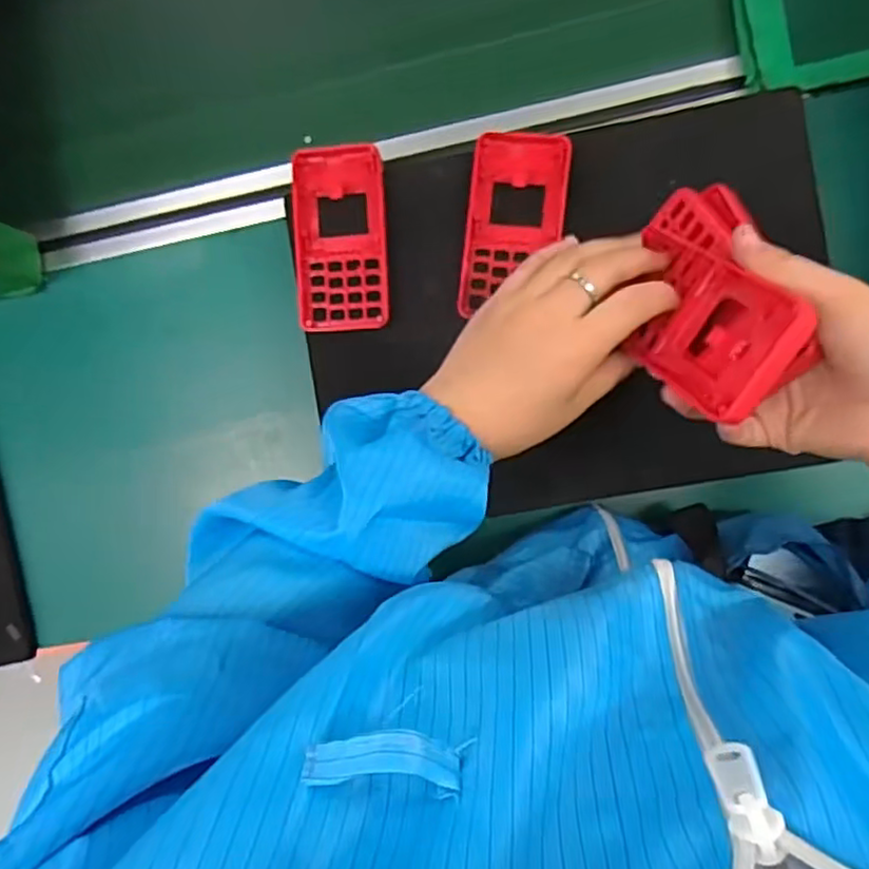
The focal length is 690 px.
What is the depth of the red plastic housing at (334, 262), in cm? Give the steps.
Edges: (334, 146), (347, 330)
Physical size ≈ 12.8 cm
Size in the image = sqrt((347 - 334)^2 + (330 - 146)^2) = 184 px
Depth = focal length * physical size / size in the image = 690 * 12.8 / 184 = 48.0 cm
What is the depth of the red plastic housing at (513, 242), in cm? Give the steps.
Edges: (491, 132), (470, 318)
Physical size ≈ 12.5 cm
Size in the image = sqrt((491 - 470)^2 + (318 - 132)^2) = 187 px
Depth = focal length * physical size / size in the image = 690 * 12.5 / 187 = 46.1 cm
